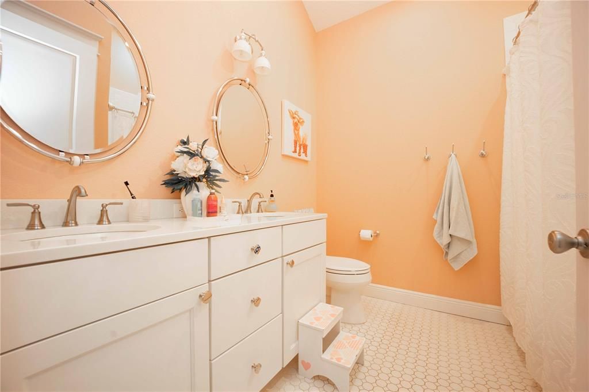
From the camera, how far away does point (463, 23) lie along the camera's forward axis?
1.97m

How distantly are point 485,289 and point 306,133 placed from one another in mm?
2024

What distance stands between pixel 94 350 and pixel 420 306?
230cm

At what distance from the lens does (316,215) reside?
1567mm

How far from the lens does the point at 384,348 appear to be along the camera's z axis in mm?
1558

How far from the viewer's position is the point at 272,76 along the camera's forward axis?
2014 millimetres

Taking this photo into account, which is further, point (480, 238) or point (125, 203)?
point (480, 238)

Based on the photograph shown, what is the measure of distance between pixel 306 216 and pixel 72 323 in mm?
1089

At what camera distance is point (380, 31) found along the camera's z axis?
233 cm

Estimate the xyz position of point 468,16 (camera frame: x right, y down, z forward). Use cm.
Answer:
(140, -144, 195)

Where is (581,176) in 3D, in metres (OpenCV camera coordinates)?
(0.59, -0.04, 0.50)

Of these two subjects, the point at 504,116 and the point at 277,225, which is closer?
the point at 277,225

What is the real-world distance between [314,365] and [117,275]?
111 cm

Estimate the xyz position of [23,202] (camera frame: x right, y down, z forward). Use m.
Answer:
(-0.91, 0.02, 0.82)

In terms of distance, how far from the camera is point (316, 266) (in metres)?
1.54

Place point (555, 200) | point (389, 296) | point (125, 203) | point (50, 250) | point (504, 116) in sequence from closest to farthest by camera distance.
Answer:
point (50, 250)
point (555, 200)
point (125, 203)
point (504, 116)
point (389, 296)

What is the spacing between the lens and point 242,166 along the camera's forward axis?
1706mm

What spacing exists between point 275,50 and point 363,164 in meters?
1.30

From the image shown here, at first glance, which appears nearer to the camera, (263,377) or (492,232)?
(263,377)

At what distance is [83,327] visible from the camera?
555mm

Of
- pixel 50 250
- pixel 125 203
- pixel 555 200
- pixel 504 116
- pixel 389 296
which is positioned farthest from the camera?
pixel 389 296

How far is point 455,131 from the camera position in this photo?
2.02 metres

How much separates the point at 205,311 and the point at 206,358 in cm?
17
